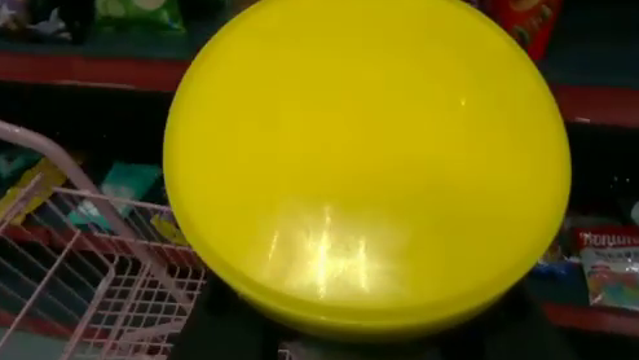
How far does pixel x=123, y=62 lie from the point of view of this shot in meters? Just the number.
0.640
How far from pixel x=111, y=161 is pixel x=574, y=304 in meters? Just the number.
1.084
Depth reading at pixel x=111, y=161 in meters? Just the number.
1.091
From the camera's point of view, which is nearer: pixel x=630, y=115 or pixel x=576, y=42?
pixel x=630, y=115
